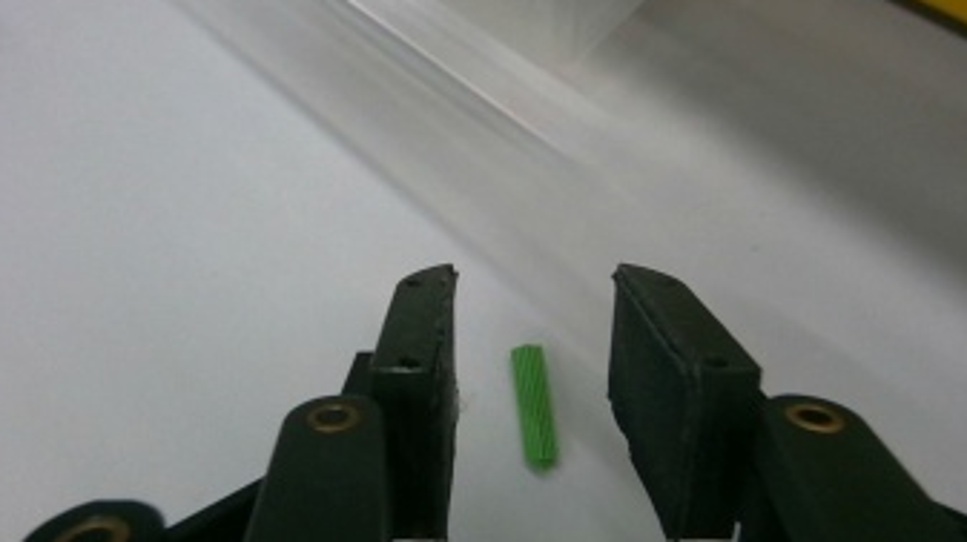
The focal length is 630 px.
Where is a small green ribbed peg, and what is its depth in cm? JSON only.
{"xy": [535, 405], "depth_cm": 13.0}
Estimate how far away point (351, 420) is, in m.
0.07
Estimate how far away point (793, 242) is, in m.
0.14
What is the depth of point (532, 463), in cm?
12.8
